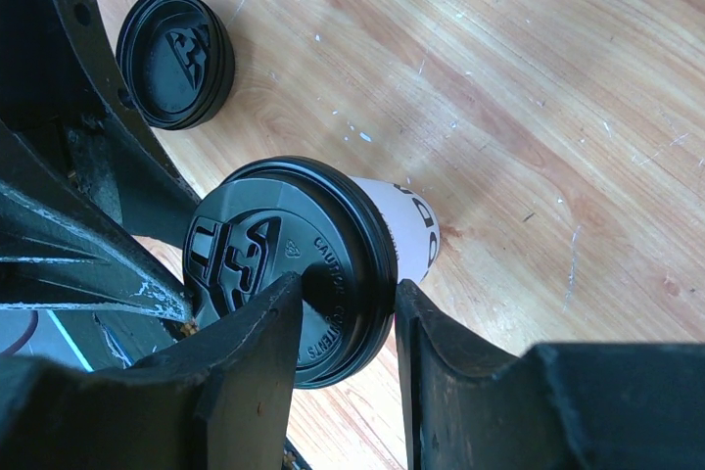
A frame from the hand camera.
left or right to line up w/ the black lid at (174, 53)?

Left

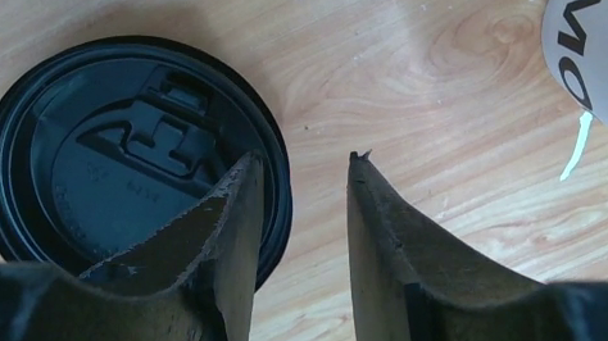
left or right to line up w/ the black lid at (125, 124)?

Left

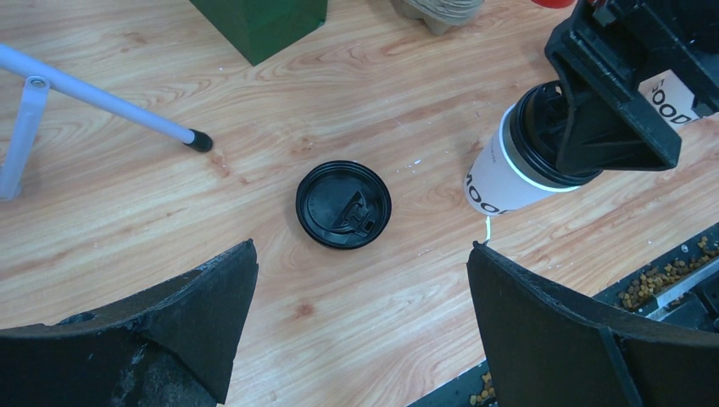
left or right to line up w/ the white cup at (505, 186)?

Right

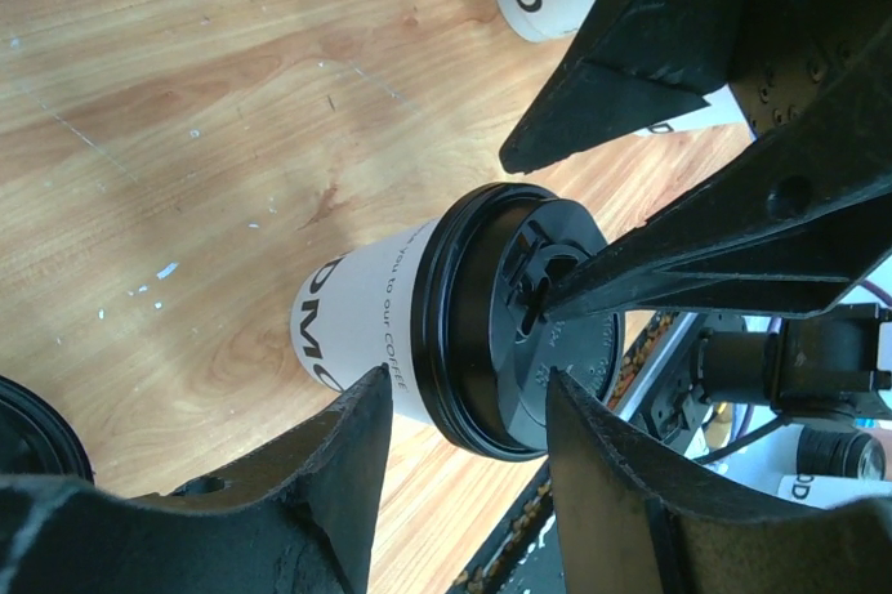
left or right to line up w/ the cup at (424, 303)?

Left

